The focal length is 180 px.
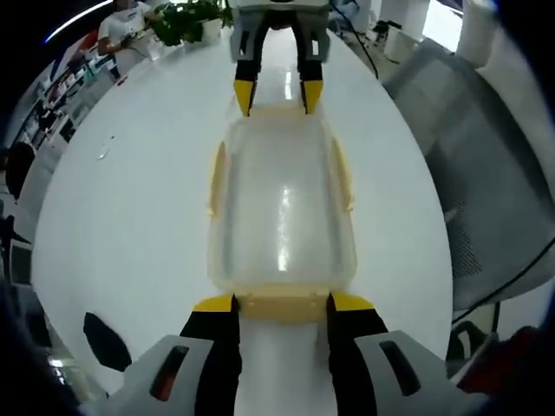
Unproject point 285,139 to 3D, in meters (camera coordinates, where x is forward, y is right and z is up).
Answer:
(0.187, 0.004, 0.073)

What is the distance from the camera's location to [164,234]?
0.169 m

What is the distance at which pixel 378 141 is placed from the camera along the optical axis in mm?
214

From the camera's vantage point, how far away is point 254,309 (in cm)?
11.0

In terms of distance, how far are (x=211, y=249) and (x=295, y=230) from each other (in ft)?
0.262

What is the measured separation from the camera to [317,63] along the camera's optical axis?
14.4cm

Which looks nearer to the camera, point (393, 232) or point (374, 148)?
point (393, 232)

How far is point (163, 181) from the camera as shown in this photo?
7.71 inches

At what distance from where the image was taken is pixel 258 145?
186 mm

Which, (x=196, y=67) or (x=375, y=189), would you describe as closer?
(x=375, y=189)

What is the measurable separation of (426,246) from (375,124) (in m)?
0.185

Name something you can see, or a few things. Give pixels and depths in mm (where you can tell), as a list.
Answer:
- end latch [282,303]: 111 mm
- clear plastic container [282,217]
- grey mesh office chair [486,173]
- white table [130,217]: 178 mm
- potted plant [186,22]

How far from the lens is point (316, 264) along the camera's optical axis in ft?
0.444

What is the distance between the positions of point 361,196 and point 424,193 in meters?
0.097

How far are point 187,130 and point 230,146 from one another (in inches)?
4.16

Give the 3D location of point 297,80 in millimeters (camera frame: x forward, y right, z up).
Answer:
(281, 29, 239)

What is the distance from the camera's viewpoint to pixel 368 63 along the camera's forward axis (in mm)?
337

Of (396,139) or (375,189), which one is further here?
(396,139)
